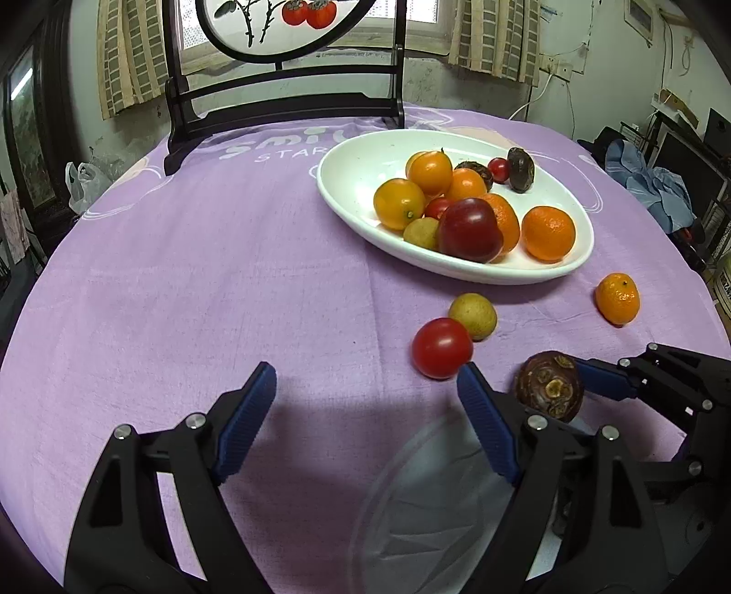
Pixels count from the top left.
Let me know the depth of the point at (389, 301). From the viewpoint of this photo, the point at (389, 301) is 16.6 cm away.
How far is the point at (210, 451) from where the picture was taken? The picture puts the point at (210, 451) at a depth of 6.0 cm.
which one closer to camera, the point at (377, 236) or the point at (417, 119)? Of the point at (377, 236) and the point at (417, 119), the camera is closer to the point at (377, 236).
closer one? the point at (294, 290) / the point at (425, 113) Comparing the point at (294, 290) and the point at (425, 113), the smaller distance from the camera belongs to the point at (294, 290).
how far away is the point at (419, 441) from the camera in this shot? The z-distance from the camera to the point at (419, 441) is 11.5 cm.
